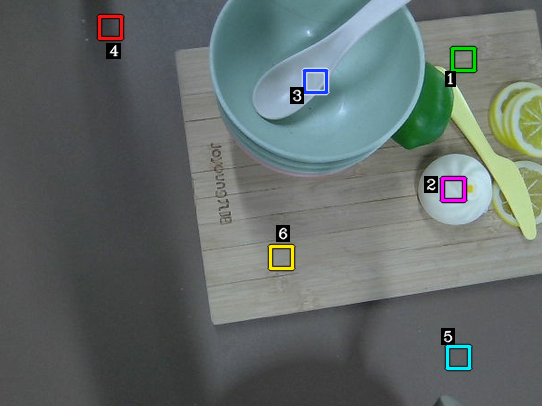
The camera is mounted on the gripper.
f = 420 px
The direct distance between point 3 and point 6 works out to 15.2 centimeters.
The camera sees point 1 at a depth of 37.7 centimeters.
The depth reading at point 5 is 37.2 centimeters.
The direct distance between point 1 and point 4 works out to 31.9 centimeters.
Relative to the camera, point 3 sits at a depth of 29.8 centimeters.
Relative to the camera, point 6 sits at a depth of 36.3 centimeters.
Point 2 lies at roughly 33.9 centimeters from the camera.
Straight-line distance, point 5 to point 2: 15.4 centimeters.
